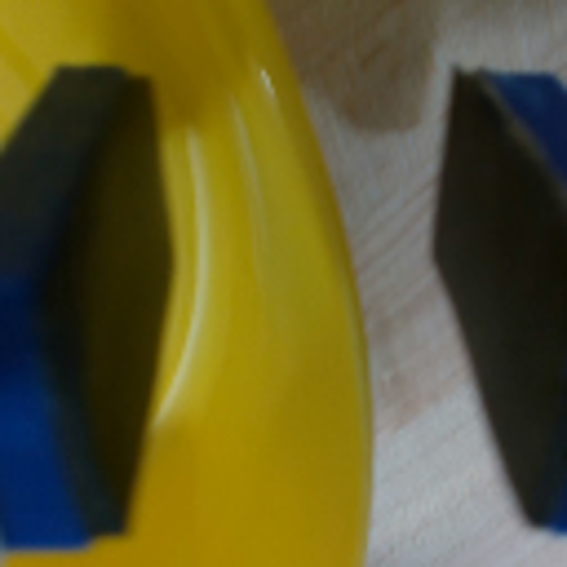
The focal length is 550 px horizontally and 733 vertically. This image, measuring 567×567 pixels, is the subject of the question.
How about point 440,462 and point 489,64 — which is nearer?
point 489,64

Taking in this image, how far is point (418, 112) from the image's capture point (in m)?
0.086

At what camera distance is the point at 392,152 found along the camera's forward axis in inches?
3.48

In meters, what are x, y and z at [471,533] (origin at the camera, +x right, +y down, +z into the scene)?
(0.044, 0.044, 0.130)

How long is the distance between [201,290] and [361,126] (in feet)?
0.104

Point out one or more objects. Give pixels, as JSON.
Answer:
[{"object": "yellow bowl", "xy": [245, 334]}]

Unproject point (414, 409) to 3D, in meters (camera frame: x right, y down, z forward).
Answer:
(0.026, 0.019, 0.112)

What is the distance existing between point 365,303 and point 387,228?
0.012 meters

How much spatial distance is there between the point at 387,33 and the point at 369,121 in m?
0.010

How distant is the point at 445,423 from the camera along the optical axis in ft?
0.376

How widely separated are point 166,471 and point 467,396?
0.200 feet

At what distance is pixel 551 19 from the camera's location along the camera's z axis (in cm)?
8.4

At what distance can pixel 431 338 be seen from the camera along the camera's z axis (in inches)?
4.14

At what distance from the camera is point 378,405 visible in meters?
0.110

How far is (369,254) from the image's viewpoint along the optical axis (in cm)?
9.6

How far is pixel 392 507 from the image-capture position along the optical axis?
0.402ft

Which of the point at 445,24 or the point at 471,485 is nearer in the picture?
the point at 445,24
